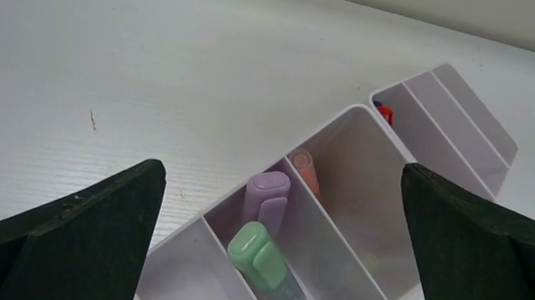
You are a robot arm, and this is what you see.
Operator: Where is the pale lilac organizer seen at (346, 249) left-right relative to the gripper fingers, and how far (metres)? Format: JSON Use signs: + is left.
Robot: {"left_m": -0.03}
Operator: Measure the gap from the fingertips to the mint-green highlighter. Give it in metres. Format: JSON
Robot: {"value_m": 0.07}
